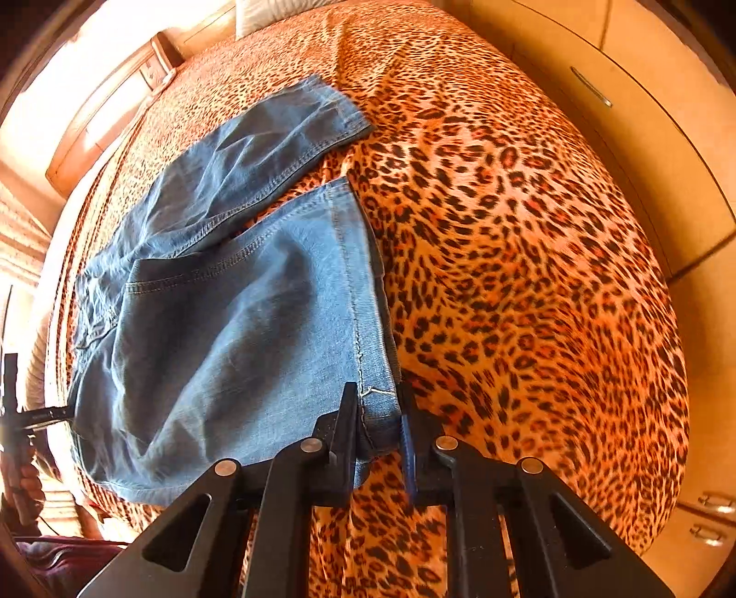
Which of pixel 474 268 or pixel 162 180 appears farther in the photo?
pixel 162 180

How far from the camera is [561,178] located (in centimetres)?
20.3

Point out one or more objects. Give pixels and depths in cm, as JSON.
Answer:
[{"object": "jeans", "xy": [221, 322], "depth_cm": 20.6}]

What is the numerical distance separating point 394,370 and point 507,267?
124mm

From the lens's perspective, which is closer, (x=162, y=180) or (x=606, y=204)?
(x=606, y=204)

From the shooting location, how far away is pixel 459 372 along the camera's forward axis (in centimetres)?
17.6

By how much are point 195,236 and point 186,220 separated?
1.67 inches

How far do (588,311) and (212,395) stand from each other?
0.941ft

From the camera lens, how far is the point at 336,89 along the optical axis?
0.274 m

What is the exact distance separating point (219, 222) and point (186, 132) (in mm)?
386

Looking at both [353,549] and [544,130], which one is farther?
[544,130]

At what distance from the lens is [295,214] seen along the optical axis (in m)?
0.207

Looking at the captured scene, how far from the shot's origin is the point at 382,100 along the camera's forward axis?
0.258 m

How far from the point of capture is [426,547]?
0.142 m

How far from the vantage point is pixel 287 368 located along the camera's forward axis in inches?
7.13

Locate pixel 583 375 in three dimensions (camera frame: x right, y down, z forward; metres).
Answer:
(0.148, 0.044, 0.157)

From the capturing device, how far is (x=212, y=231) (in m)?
0.228

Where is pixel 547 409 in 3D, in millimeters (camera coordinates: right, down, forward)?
(117, 64, 158)
